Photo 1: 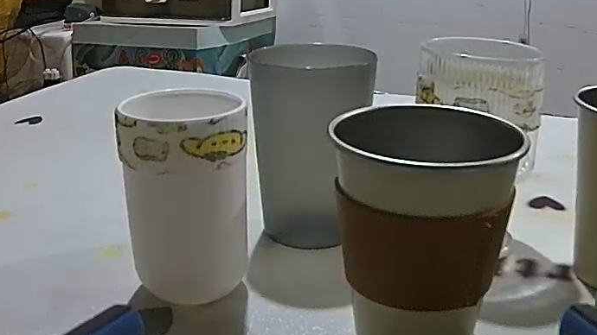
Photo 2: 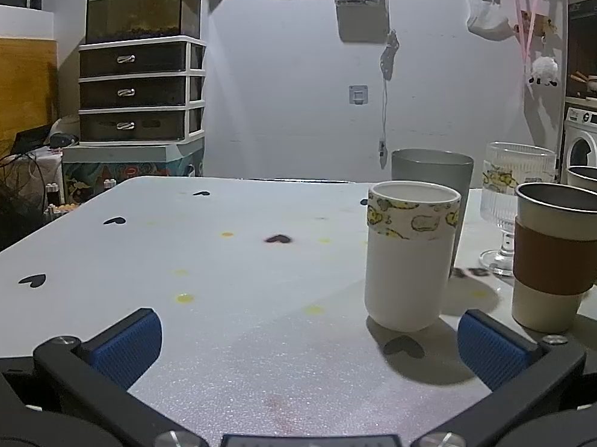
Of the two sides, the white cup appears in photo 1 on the left.
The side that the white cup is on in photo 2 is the right.
